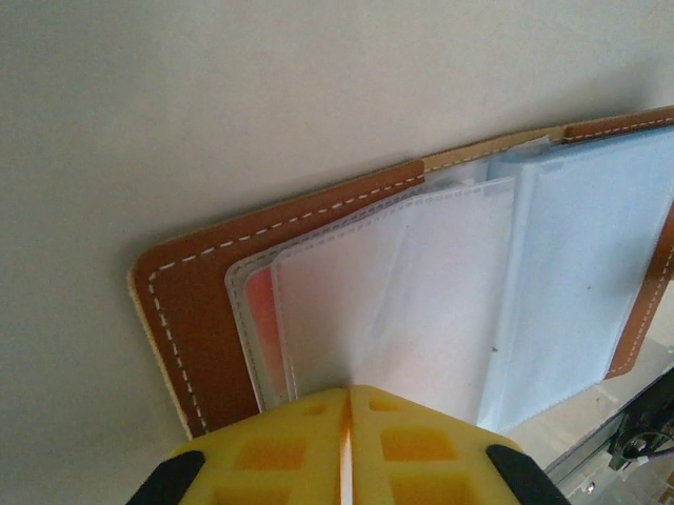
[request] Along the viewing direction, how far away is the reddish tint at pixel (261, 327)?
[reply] 72 mm.
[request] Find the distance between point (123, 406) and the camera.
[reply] 71 mm.
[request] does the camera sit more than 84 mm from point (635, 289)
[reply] Yes.
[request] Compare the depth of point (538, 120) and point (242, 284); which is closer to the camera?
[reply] Point (242, 284).
